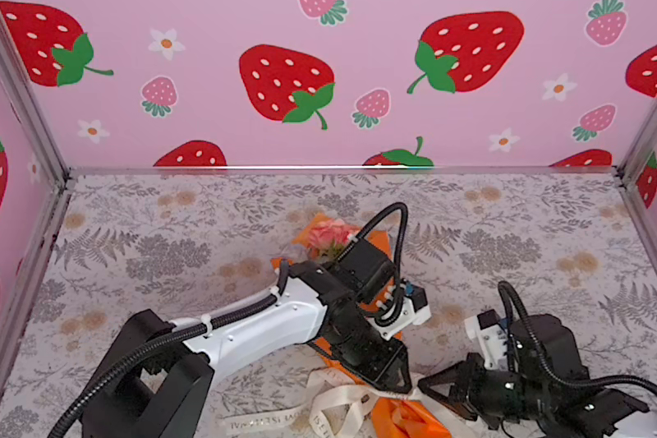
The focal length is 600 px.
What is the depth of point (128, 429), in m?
0.497
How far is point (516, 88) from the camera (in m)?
1.131
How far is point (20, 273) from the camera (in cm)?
113.1
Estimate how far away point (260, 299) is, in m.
0.603
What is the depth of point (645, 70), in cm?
111.2
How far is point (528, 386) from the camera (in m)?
0.711
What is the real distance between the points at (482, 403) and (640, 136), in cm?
76.3
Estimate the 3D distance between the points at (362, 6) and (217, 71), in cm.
29.0
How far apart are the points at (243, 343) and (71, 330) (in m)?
0.564
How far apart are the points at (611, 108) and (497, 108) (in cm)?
22.5
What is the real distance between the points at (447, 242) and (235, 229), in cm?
40.4
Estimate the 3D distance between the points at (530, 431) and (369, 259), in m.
0.397
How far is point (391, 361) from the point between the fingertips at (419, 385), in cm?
9.7
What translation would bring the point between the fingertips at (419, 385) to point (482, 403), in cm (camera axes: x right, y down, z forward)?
6.3, -0.1, -8.8
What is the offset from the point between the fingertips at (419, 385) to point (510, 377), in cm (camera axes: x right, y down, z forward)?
9.5, -3.5, -9.6
